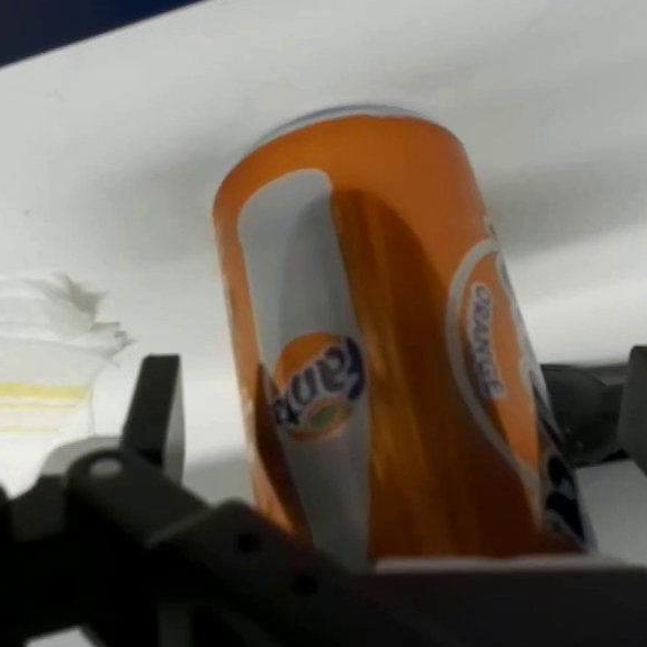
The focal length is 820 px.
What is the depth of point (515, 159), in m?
0.184
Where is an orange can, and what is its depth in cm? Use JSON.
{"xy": [407, 465], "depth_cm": 12.9}
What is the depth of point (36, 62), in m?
0.138
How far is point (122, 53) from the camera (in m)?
0.139
